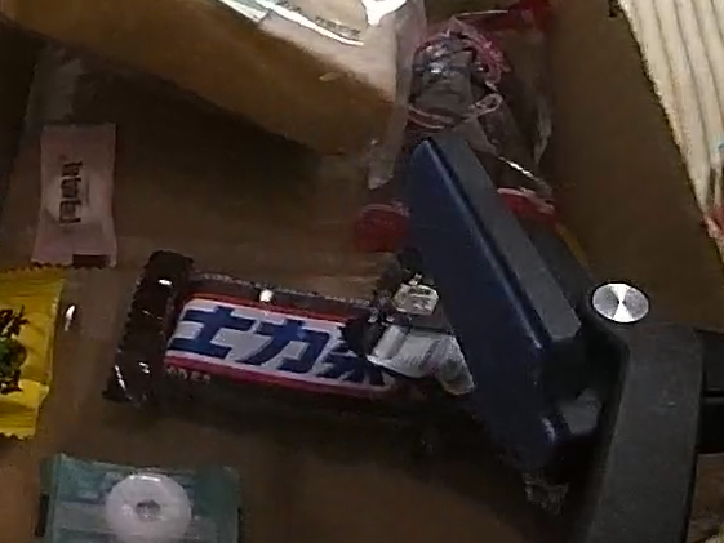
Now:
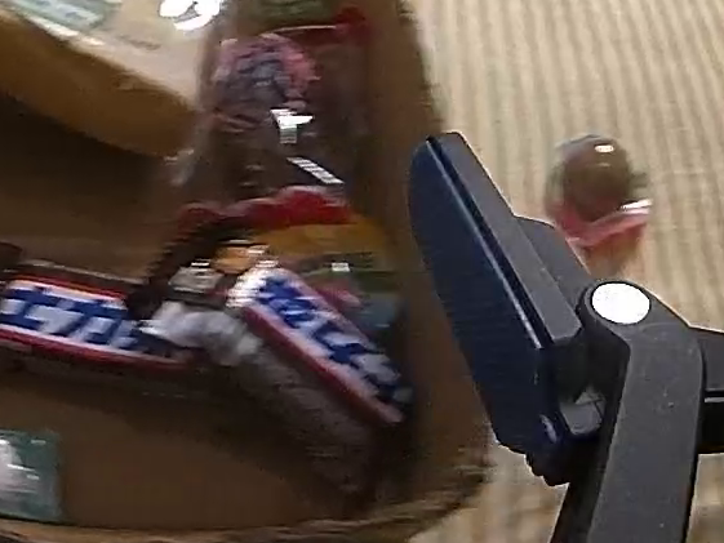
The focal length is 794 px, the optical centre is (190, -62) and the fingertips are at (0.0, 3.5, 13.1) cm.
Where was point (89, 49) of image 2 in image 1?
[282, 32]
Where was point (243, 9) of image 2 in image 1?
out of view
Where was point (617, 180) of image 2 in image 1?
out of view
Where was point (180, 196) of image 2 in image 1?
[365, 199]
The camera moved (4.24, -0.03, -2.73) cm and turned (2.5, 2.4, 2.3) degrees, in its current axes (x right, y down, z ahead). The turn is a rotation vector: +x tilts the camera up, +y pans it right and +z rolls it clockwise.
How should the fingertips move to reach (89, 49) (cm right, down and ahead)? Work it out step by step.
Same point in image 1: (282, 32)
Lens distortion: small
With the camera's turn undone = (282, 32) rotated by (-2.5, -2.4, -2.3) degrees = (253, 64)
Disparity in x = 253 - 89 = 164 px
Pixels from centre = 253 - 190 = 63 px
Depth = (focal length * move right - pixels from centre * move ahead) / disparity = (794 * 4.24 - 63 * (-2.73)) / 164 = (3366.56 - (-171.99)) / 164 = 3538.55 / 164 = 21.6 cm
Right of the camera = (x - centre x) * depth / focal length = (89 - 190) * 21.6 / 794 = -2.7 cm
Down from the camera = (y - centre y) * depth / focal length = (49 - (-62)) * 21.6 / 794 = 3.0 cm
Offset = (right, down, depth) - fingertips = (-2.7, 3.0, 21.6) - (0.0, 3.5, 13.1) = (-2.7, -0.5, 8.5) cm
Between the fingers? no
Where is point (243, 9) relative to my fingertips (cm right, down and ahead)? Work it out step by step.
Same point in image 1: out of view, so can't triangulate
Estimated depth ≈ 26.3 cm
Right of the camera = (x - centre x) * depth / focal length = (243 - 190) * 26.3 / 794 = 1.8 cm
Down from the camera = (y - centre y) * depth / focal length = (9 - (-62)) * 26.3 / 794 = 2.4 cm
Offset = (right, down, depth) - fingertips = (1.8, 2.4, 26.3) - (0.0, 3.5, 13.1) = (1.8, -1.1, 13.2) cm
Between the fingers? no
